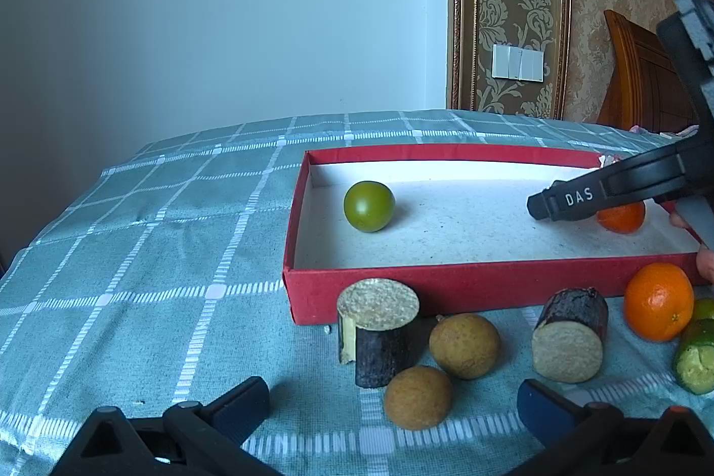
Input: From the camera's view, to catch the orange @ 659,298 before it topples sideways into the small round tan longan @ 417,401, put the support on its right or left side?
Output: Left.
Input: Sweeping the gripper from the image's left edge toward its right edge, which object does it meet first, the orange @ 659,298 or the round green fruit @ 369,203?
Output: The round green fruit.
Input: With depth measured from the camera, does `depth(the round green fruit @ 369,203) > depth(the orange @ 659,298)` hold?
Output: Yes.
